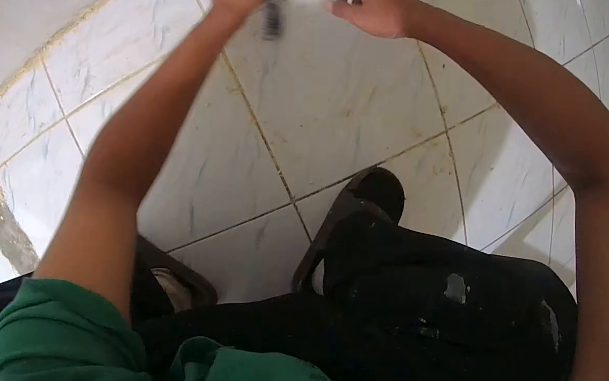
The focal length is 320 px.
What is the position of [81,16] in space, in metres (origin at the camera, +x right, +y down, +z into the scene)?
(-0.350, -0.277, 0.358)

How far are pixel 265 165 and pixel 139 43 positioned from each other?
0.279m

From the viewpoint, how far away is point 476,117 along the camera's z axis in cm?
52.2

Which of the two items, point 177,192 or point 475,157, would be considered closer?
point 177,192

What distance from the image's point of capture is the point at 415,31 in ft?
0.924

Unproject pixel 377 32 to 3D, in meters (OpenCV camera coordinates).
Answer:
(0.082, -0.161, 0.297)

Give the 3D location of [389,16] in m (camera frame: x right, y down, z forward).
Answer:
(0.096, -0.178, 0.291)

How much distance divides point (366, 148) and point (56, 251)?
44.8 centimetres

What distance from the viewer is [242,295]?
1.823 ft

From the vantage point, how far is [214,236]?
52.4cm

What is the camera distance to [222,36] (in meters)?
0.299

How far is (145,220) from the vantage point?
49.6 cm

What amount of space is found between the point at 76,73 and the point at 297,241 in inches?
18.60

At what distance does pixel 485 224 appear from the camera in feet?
1.968

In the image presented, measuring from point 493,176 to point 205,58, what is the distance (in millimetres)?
570

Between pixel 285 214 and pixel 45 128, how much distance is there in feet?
1.491

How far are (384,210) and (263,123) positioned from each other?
0.243 meters

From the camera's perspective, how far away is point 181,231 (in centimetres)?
51.3

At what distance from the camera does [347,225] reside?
1.686 ft
